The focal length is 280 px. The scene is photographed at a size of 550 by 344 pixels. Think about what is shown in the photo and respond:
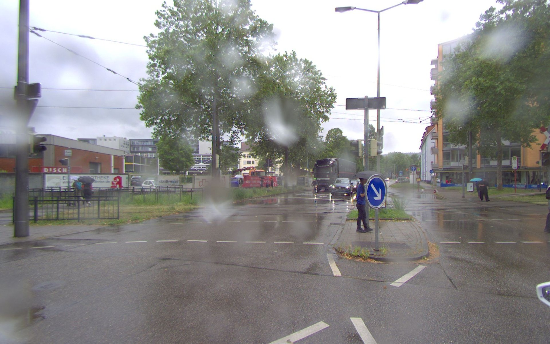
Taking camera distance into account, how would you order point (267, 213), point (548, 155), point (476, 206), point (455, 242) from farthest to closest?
point (548, 155)
point (455, 242)
point (476, 206)
point (267, 213)

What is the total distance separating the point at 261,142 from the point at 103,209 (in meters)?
22.4

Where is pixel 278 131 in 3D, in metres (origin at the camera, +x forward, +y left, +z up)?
(30.34, -0.12, 4.38)

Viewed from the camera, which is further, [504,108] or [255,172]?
[255,172]

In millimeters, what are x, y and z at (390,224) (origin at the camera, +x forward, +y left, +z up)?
(5626, -2256, -974)

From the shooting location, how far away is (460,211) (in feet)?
81.1

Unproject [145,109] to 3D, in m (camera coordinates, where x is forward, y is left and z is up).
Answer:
(21.56, 10.05, 4.72)

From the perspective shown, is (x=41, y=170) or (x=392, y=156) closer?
(x=392, y=156)

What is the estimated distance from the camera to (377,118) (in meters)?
11.7

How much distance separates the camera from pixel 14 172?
7.92 meters

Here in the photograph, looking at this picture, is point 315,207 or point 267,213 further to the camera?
point 267,213

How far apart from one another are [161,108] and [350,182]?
21.6 metres

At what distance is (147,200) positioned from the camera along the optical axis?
1748cm

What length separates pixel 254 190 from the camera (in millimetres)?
26210

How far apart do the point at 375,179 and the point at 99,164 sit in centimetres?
3470

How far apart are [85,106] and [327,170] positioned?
17908mm

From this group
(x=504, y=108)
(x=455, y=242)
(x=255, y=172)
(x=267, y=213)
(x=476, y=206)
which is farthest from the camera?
(x=255, y=172)

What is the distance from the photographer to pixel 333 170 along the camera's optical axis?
5.93 m

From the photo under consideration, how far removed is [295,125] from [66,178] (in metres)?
20.5

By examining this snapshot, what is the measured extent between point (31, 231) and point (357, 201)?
9395mm

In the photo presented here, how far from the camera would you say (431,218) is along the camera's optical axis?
17.8 feet

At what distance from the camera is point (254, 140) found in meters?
37.6

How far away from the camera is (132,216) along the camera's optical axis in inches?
443
